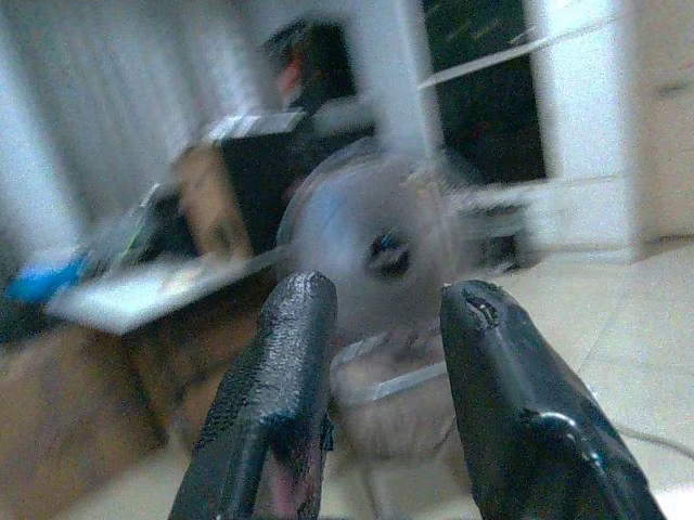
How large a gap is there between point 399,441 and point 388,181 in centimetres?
52.6

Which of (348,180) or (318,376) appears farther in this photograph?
(348,180)

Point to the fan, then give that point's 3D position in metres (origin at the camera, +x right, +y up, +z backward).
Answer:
[380,245], at (0.063, 0.031, -0.910)

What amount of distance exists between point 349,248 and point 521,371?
0.850 meters

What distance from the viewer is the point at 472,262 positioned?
3.250ft

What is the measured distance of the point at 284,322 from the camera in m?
0.074

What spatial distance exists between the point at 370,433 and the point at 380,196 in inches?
18.87

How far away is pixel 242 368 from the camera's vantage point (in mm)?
67

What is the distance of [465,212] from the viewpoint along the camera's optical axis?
100.7cm

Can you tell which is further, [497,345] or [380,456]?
[380,456]

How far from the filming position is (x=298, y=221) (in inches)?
36.38

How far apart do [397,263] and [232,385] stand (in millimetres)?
851

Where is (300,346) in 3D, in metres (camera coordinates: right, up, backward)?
(-0.008, -0.013, -0.068)

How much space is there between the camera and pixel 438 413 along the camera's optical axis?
2.884 ft

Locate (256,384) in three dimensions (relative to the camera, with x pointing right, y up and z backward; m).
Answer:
(-0.013, -0.017, -0.061)

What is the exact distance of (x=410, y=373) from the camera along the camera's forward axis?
38.23 inches

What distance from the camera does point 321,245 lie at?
3.016ft
